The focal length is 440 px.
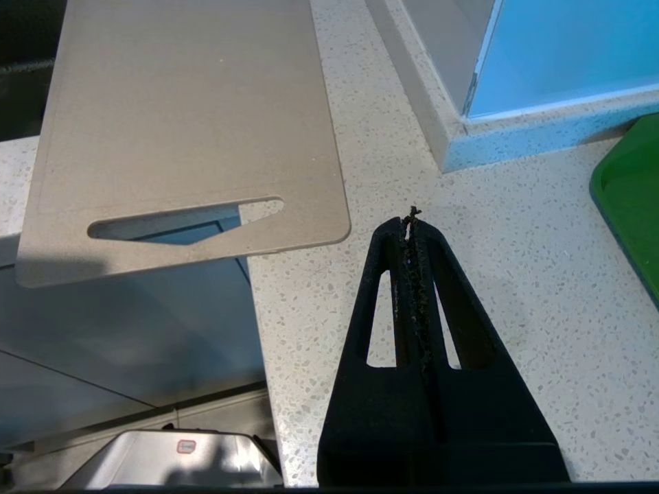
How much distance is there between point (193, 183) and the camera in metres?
0.447

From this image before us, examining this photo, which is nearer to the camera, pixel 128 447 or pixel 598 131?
pixel 598 131

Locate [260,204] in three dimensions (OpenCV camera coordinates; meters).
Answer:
(-0.066, -0.041, 0.440)

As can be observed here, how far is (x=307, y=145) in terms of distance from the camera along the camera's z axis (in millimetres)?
466

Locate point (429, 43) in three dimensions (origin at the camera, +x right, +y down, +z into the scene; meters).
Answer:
(0.102, -0.206, 0.443)

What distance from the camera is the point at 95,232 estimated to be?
0.430 metres

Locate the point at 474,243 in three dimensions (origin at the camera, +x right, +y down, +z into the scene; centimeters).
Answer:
(14.2, -0.4, 42.3)

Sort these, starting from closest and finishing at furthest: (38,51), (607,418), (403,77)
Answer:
(607,418) < (403,77) < (38,51)

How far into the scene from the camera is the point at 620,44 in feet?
1.184

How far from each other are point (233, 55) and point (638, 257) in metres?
0.487

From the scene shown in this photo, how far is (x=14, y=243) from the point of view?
434 millimetres

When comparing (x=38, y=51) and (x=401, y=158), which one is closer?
(x=401, y=158)

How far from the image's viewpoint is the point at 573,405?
14.06 inches

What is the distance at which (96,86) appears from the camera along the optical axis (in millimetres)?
506

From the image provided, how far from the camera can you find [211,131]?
1.560 feet

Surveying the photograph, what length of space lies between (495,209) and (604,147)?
0.524 ft

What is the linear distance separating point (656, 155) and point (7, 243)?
0.656m

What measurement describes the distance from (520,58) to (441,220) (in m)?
0.159

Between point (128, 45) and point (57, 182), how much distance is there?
197mm

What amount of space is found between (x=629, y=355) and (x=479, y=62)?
0.289 meters

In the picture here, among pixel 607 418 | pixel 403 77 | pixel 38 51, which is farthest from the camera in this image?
pixel 38 51

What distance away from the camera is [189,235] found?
0.448 metres

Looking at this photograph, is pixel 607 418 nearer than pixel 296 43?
Yes
